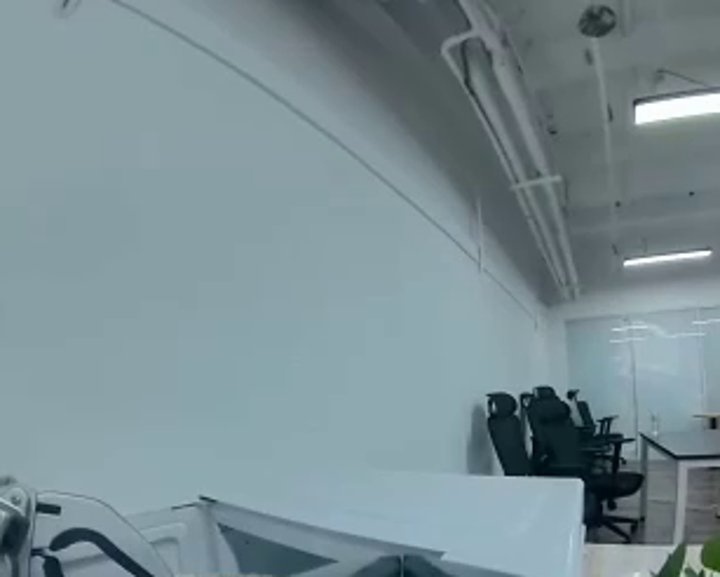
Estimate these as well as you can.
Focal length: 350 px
Could you work out the distance between the surface at (629, 526) and the surface at (596, 392), in cm?
~280 cm.
Give me the range from the camera to the surface at (629, 526). In cm, please.
~184 cm.
Give me the depth of the surface at (177, 535). In cm, please.
~34 cm.
Of the surface at (90, 355) and the surface at (648, 338), which sits deeper in the scene?
The surface at (648, 338).
Give me the range from the camera to the surface at (524, 188). In cm, please.
~266 cm.
How far is the surface at (596, 392) from where the picture was taken, in cm?
~428 cm.
How distant is the surface at (524, 188) from the surface at (90, 355), in cm?
~287 cm.
